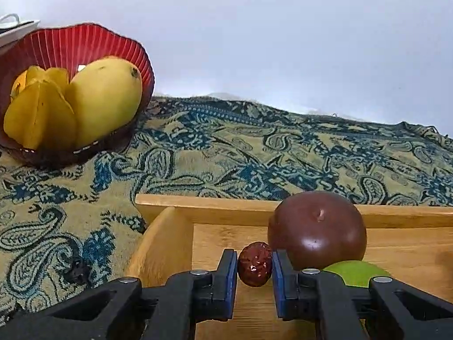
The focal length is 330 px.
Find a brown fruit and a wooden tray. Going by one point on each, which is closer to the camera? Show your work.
Brown fruit: at (320, 230), depth ≈ 18.9 cm
Wooden tray: at (410, 241), depth ≈ 25.1 cm
Depths: 18.9 < 25.1
Closer to the camera: brown fruit
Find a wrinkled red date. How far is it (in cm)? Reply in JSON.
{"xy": [256, 256], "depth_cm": 13.9}
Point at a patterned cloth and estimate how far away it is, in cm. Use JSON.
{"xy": [2, 245], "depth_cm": 19.6}
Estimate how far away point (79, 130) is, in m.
0.288
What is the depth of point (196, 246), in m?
0.217
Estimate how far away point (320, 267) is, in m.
0.186
